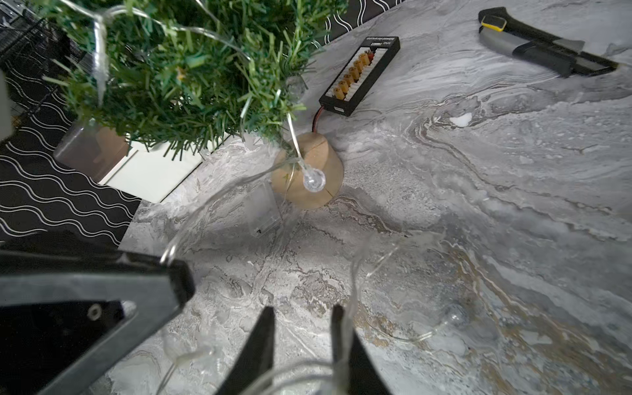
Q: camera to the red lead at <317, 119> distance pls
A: Close to 40.6cm.
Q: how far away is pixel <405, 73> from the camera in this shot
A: About 34.4cm.
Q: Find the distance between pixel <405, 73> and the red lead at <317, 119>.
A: I'd say 15.5cm.
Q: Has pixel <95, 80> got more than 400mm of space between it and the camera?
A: no
